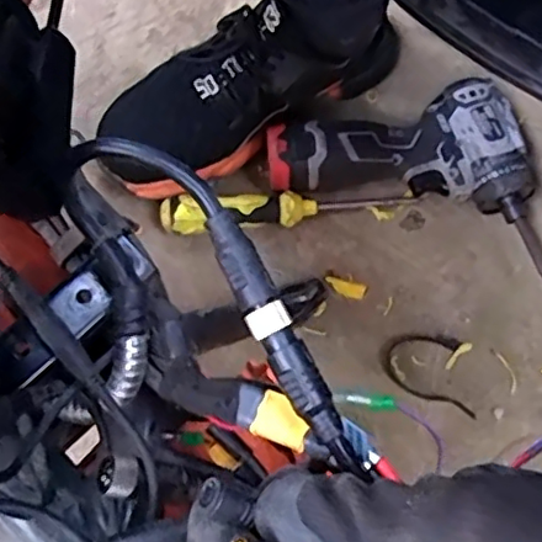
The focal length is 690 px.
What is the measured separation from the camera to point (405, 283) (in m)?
0.55

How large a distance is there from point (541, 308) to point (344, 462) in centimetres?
35.4

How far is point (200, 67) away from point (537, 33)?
0.953ft

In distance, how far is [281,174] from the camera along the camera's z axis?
530 millimetres

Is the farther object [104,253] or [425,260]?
[425,260]

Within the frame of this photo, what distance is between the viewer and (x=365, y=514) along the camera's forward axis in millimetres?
190

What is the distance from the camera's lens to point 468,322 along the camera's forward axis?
0.54 metres

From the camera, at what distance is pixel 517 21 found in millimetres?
571

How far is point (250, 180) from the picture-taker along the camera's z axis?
576mm

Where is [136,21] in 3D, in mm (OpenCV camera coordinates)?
(-124, -229, 617)

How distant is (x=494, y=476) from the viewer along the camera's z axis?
0.18m

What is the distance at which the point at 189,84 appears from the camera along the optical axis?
1.694 ft

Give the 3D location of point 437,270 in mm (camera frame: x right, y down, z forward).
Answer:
(133, -1, 548)

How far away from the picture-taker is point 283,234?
56.0 centimetres

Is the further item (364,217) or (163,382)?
(364,217)

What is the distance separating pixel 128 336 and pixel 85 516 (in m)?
0.07

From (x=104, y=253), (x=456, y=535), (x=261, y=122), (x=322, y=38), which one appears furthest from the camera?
(x=261, y=122)

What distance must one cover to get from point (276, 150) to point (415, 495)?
378mm

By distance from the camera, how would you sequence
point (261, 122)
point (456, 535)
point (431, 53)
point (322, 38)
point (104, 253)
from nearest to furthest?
point (456, 535), point (104, 253), point (322, 38), point (261, 122), point (431, 53)

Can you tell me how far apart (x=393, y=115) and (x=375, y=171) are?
87 millimetres

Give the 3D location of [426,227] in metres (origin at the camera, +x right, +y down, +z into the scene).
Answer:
(0.128, -0.037, 0.563)

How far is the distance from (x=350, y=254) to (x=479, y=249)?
0.350ft

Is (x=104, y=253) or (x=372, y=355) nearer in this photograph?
(x=104, y=253)
